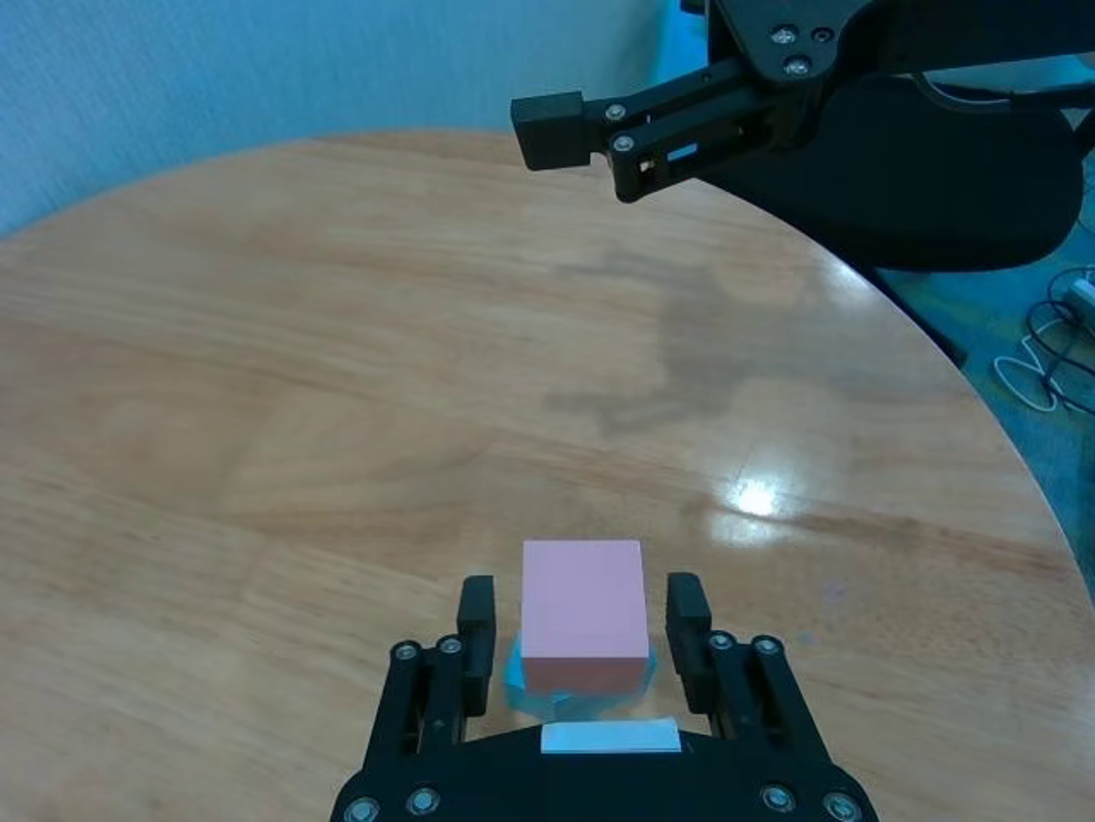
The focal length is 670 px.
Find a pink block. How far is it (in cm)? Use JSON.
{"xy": [584, 598], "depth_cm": 16.2}
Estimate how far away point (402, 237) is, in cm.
38.6
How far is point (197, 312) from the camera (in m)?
0.355
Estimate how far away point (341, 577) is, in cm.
26.3
